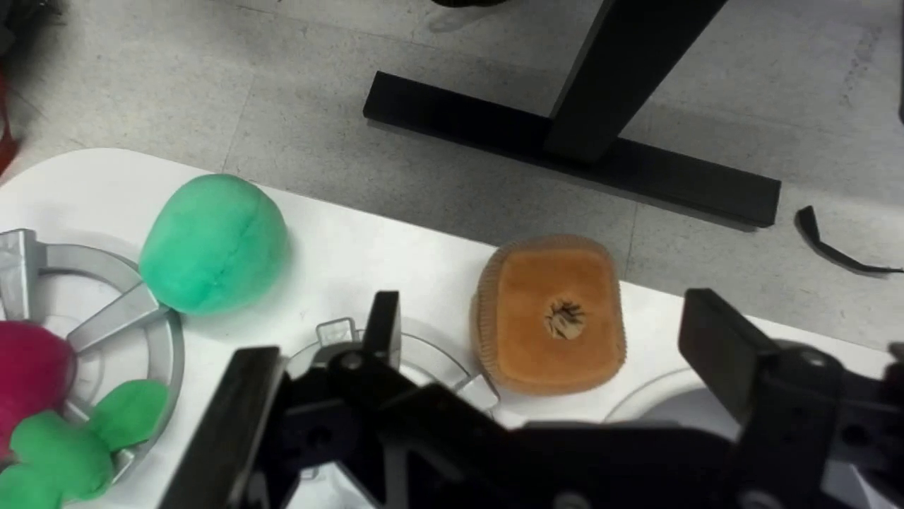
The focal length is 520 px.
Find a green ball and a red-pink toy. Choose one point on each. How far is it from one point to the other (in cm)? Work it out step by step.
Green ball: pixel (215, 253), depth: about 23.2 cm
Red-pink toy: pixel (36, 354), depth: about 24.0 cm
Gap in the image plane: about 9.8 cm
Depth gap = 24.0 - 23.2 = 0.8 cm
Straight-line distance = sqrt(gap in the image plane^2 + depth gap^2) = sqrt(9.8^2 + 0.8^2) = 9.8 cm
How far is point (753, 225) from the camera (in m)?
0.770
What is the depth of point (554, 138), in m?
0.743
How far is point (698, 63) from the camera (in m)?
0.845
